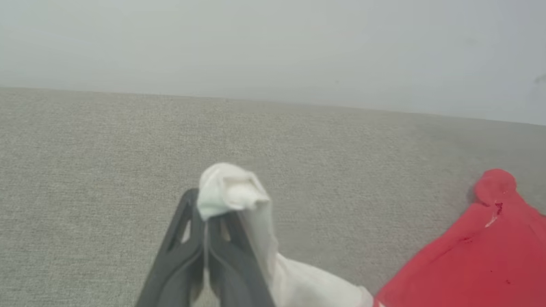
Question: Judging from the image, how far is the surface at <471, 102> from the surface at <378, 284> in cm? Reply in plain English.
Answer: The estimated distance from the surface at <378, 284> to the surface at <471, 102> is 65.2 centimetres.

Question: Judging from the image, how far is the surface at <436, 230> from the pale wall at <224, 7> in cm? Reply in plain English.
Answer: The estimated distance from the pale wall at <224, 7> to the surface at <436, 230> is 44.6 centimetres.

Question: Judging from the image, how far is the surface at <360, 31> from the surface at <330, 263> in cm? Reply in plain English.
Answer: The estimated distance from the surface at <330, 263> to the surface at <360, 31> is 48.7 centimetres.

